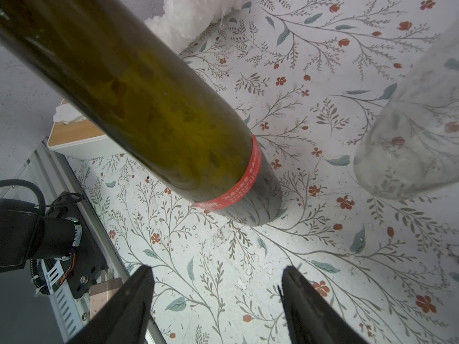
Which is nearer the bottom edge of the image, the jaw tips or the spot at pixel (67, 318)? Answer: The spot at pixel (67, 318) is closer to the bottom edge than the jaw tips.
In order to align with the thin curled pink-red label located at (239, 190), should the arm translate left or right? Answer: I'm going with right.
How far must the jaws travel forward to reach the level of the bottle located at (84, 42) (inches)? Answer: Something like 1.0 in.
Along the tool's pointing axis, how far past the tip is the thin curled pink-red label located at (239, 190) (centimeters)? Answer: Estimated 6.2 cm.
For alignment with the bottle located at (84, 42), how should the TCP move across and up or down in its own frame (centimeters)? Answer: Move 5.3 cm left and 9.5 cm up.
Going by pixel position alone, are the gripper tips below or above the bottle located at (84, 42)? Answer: The gripper tips appear below the bottle located at (84, 42) in the image.
